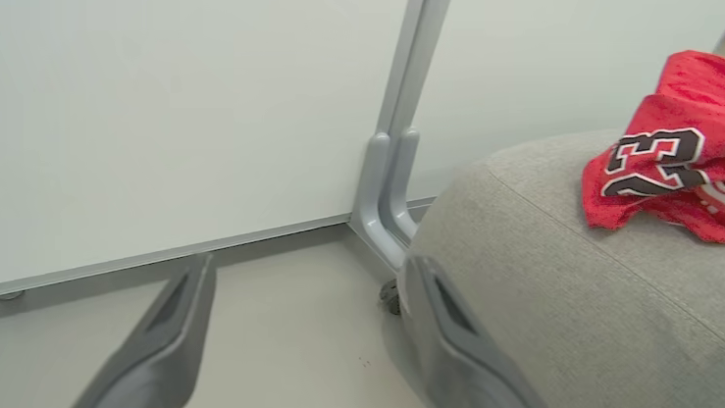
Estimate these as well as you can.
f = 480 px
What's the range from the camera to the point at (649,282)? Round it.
44 centimetres
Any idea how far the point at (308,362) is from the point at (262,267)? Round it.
21 centimetres
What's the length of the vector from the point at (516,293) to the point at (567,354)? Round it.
7 centimetres
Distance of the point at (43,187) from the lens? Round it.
52 centimetres
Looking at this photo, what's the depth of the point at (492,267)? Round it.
52 centimetres
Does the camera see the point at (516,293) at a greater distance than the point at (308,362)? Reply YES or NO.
NO
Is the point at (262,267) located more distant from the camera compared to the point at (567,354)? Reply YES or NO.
YES
